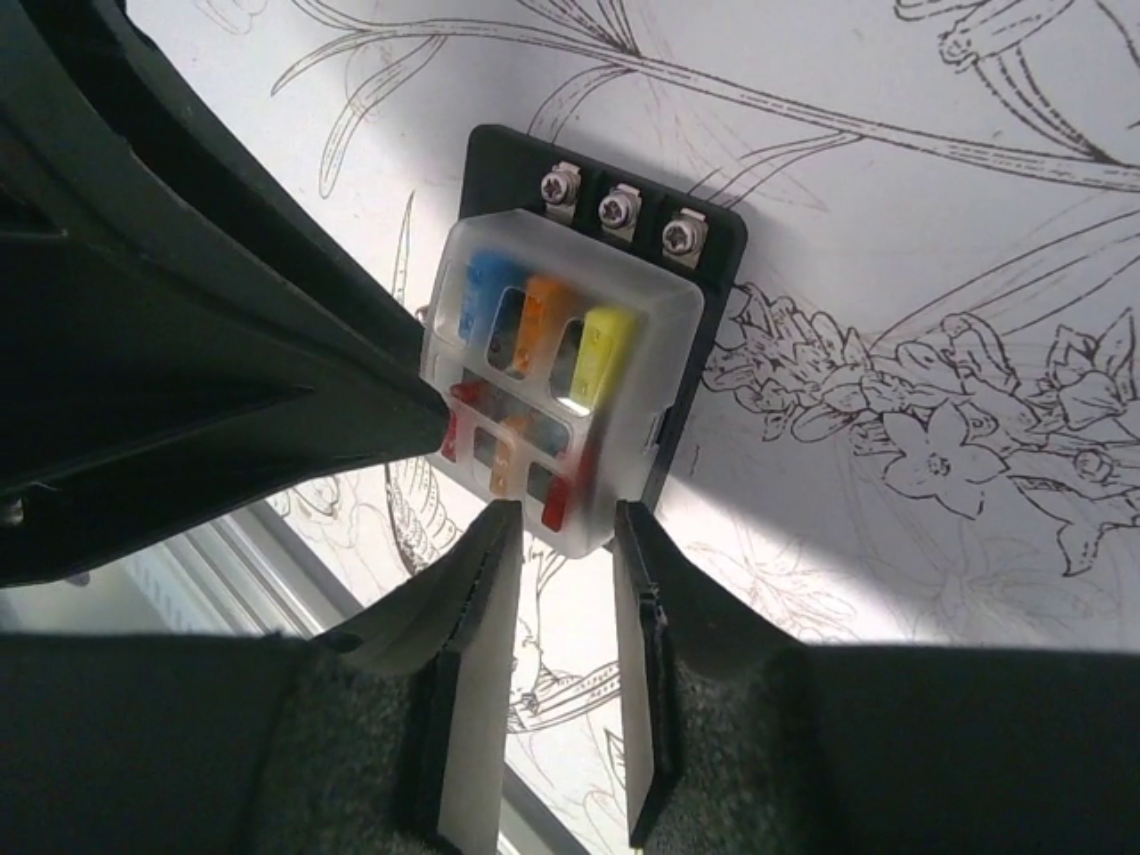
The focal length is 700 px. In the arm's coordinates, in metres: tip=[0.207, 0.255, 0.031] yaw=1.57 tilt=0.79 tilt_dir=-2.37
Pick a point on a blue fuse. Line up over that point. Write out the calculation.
Blue fuse: pixel (492, 271)
Where the gripper would land: (548, 516)
Offset right in the picture: about -0.013 m
Offset up in the picture: about 0.050 m
Picture right, in the arm's axes = (cos(yaw), sin(yaw)) = (cos(1.57), sin(1.57)) = (0.001, 1.000)
Picture up, in the arm's axes = (-sin(yaw), cos(yaw)) = (-1.000, 0.001)
Move = offset right * picture right + offset up * picture up = -0.013 * (0.001, 1.000) + 0.050 * (-1.000, 0.001) = (-0.050, -0.013) m
Target = tip + move = (0.207, 0.255) + (-0.050, -0.013) = (0.157, 0.242) m
Distance to move = sqrt((-0.050)^2 + (-0.013)^2) = 0.052 m
Already lined up (within 0.02 m)? 0.052 >= 0.02, so no
